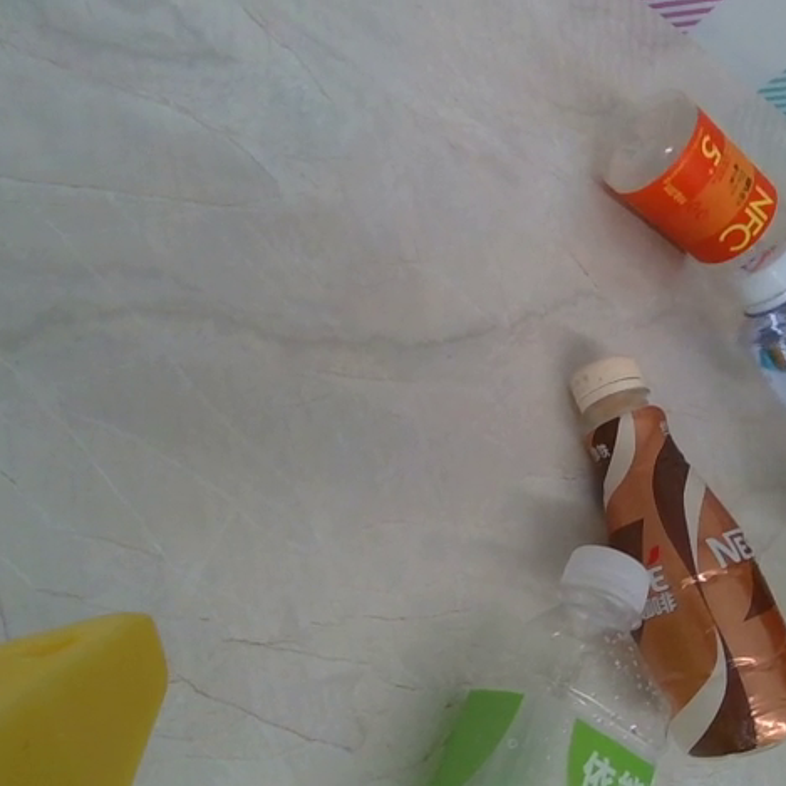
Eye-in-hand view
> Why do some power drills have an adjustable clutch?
It lets the drill stop turning the screw at a set torque, so the screw isn't overdriven or stripped.
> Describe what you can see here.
Plastic bottles with differently coloured labels lie along the right and bottom of a grey marbled surface, and a yellow tip pokes in at the lower left.
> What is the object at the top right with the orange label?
A clear plastic bottle
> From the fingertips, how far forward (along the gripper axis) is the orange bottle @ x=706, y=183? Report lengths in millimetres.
281 millimetres more.
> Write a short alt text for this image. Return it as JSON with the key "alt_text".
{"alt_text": "Several plastic drink bottles lying on a pale marbled surface, with a yellow gripper tip at the lower left."}
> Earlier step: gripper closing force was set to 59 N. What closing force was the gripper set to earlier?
59 N
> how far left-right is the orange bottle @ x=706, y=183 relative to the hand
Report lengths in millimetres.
Approximately 112 millimetres to the right.
